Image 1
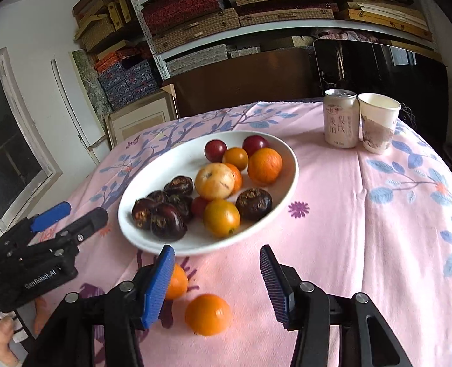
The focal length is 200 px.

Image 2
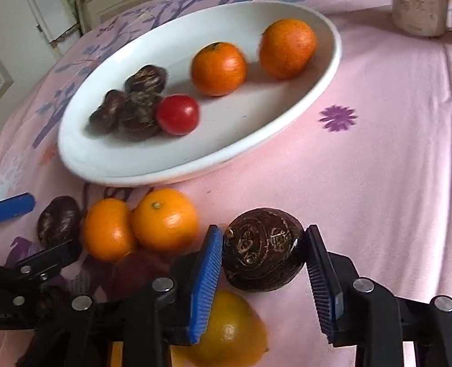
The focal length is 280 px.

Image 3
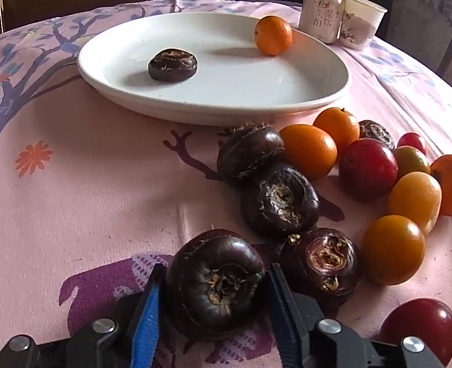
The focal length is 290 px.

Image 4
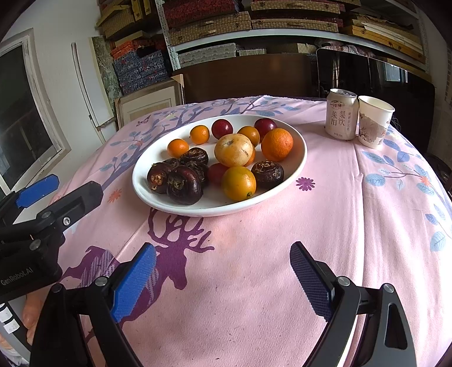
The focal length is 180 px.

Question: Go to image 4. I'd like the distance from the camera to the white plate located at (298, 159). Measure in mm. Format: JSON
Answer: {"value_mm": 215}

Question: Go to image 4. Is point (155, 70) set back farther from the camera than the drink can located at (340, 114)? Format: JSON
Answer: {"value": true}

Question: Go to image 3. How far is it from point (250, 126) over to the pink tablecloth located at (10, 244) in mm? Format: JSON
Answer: {"value_mm": 152}

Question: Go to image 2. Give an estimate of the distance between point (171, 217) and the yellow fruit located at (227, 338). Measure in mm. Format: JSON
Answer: {"value_mm": 64}

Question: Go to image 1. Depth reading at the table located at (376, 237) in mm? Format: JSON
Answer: {"value_mm": 152}

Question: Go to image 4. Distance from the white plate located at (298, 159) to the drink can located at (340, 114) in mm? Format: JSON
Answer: {"value_mm": 152}

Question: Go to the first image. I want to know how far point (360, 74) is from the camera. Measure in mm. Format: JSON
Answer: {"value_mm": 730}

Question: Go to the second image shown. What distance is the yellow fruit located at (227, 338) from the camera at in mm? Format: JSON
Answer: {"value_mm": 96}

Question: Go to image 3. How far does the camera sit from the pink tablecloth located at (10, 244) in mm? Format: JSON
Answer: {"value_mm": 128}

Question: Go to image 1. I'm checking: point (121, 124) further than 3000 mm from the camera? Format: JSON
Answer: {"value": false}

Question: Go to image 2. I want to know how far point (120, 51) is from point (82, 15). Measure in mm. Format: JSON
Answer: {"value_mm": 1312}

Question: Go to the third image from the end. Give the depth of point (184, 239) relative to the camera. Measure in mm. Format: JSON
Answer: {"value_mm": 139}

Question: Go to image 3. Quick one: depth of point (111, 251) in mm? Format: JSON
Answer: {"value_mm": 135}

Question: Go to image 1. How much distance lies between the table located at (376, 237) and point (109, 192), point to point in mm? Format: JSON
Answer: {"value_mm": 474}

